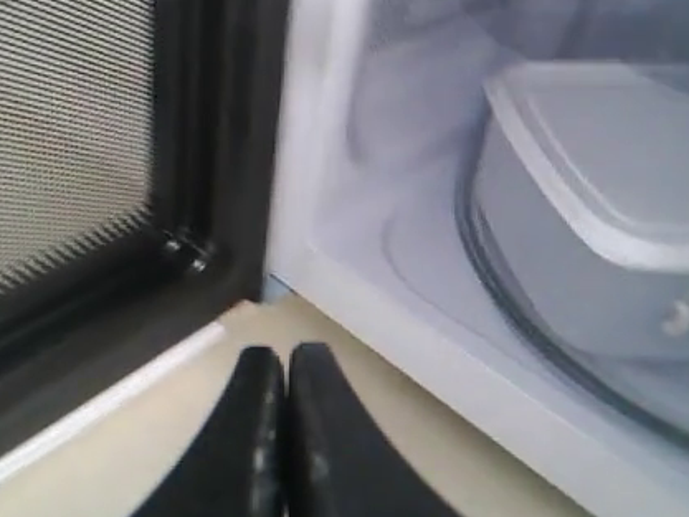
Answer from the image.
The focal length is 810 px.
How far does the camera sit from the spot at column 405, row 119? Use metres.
0.432 metres or so.
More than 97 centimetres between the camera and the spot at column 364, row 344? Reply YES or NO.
NO
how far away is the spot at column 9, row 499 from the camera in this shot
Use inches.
Roughly 12.0 inches from the viewpoint.
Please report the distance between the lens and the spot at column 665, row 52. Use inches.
Its depth is about 19.8 inches.
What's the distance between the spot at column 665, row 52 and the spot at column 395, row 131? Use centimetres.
It's about 19.4 centimetres.
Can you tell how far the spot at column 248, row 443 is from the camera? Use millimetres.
The spot at column 248, row 443 sits about 90 millimetres away.
